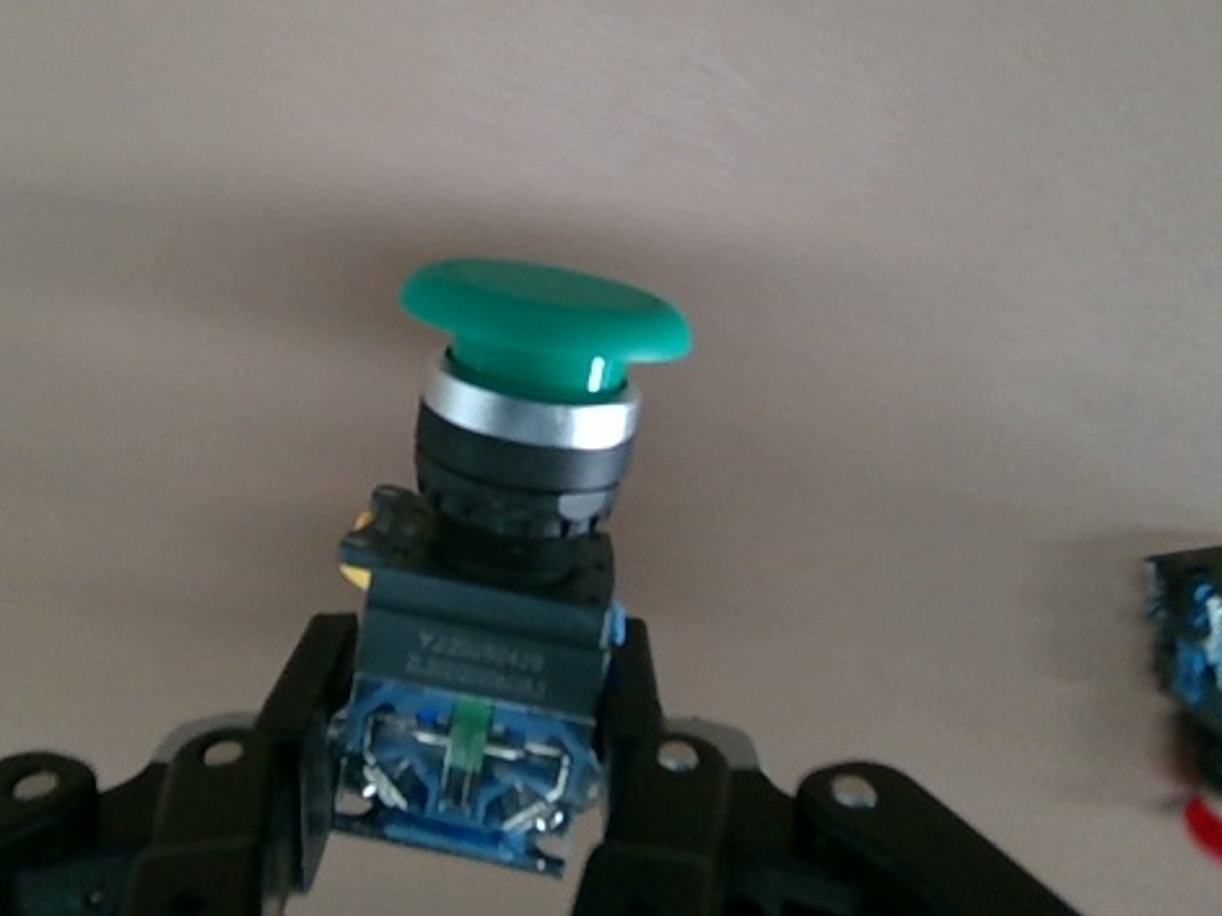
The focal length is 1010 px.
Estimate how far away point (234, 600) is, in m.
0.270
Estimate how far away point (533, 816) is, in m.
0.135
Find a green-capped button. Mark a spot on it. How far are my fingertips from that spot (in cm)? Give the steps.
Where the fingertips would meet: pixel (482, 678), depth ≈ 16.4 cm
Green-capped button: pixel (538, 333), depth ≈ 13.2 cm
Forward = object depth - fingertip depth = 13.2 - 16.4 = -3.2 cm
Right of the fingertips ≈ 0.9 cm
Down from the fingertips ≈ -5.7 cm
Distance = sqrt(forward^2 + right^2 + down^2) = sqrt((-3.2)^2 + 0.9^2 + (-5.7)^2) = 6.6 cm
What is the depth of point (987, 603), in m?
0.270
